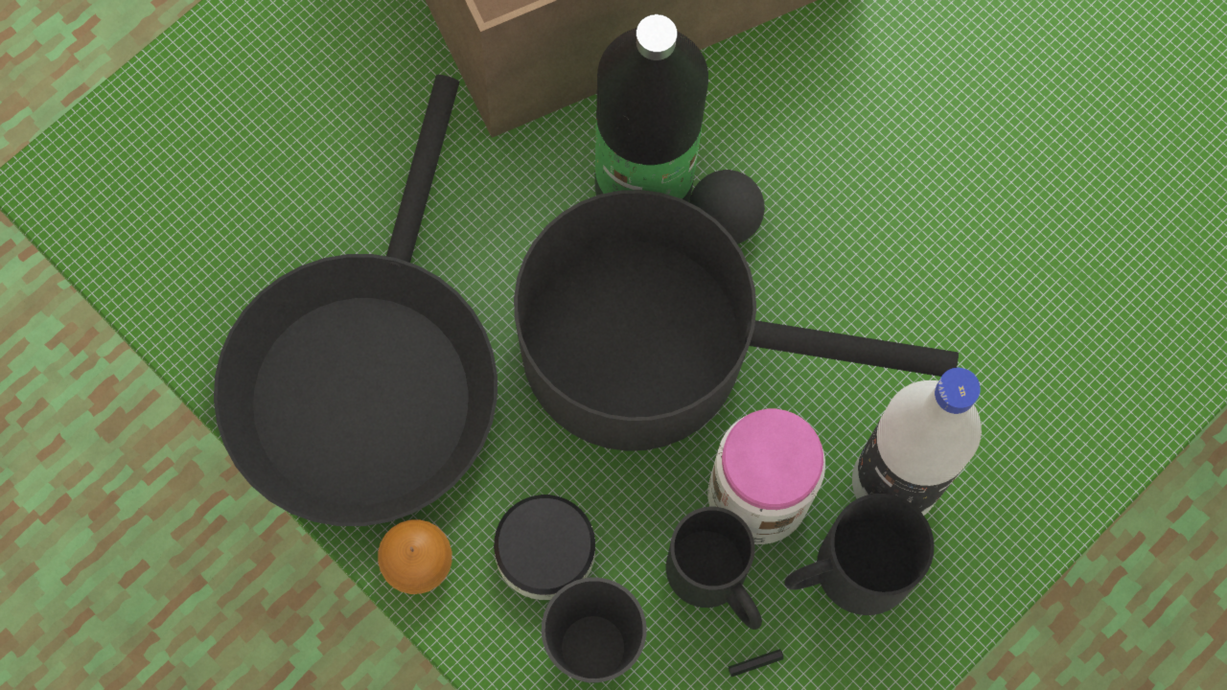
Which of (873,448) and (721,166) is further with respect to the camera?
(721,166)

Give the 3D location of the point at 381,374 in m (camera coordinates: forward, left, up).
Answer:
(1.751, 0.202, -0.025)

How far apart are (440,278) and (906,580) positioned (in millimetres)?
474

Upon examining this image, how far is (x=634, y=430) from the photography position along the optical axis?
1663 mm

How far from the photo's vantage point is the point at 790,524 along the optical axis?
1.657 metres

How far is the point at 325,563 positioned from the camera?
2572 mm

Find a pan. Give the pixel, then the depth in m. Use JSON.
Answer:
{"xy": [360, 374], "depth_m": 1.750}

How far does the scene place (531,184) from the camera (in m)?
1.808

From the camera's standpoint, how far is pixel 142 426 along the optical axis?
2619 millimetres

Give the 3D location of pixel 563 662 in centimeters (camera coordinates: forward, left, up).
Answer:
(165.2, 4.1, -26.1)

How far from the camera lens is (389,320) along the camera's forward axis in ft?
5.790

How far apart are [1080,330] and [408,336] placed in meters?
0.592

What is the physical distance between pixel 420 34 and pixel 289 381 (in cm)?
34.9

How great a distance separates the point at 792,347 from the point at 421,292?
0.334m

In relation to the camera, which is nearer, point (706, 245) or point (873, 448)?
point (873, 448)

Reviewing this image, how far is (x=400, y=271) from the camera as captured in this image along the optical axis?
5.721ft

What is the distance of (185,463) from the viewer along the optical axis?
2.606 metres

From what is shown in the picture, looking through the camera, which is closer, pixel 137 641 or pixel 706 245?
pixel 706 245

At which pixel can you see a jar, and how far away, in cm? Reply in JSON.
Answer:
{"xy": [768, 472], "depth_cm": 159.0}
